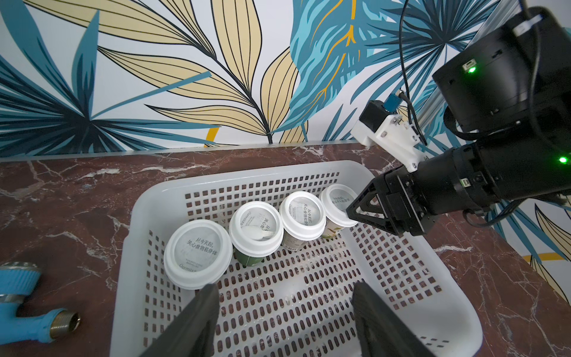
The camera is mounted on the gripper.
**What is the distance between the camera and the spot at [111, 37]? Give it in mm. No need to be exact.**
Its depth is about 290mm.

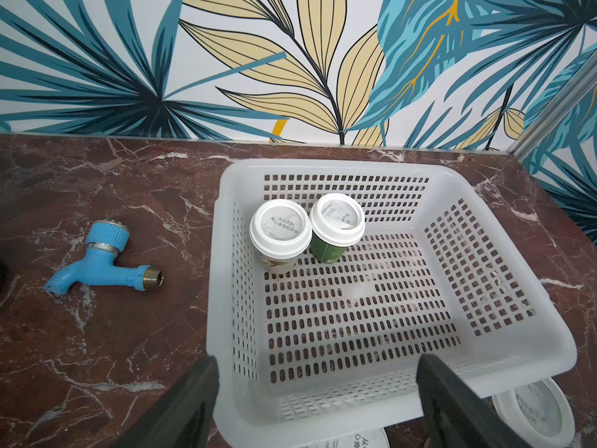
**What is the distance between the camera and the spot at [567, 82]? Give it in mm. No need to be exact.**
Its depth is about 547mm.

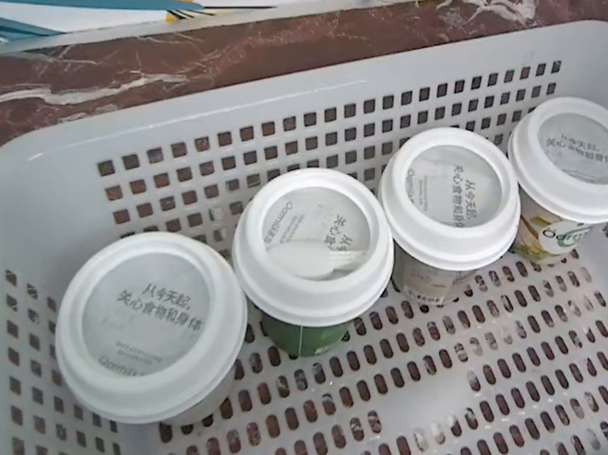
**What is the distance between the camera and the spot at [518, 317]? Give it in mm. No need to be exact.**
Its depth is about 348mm.

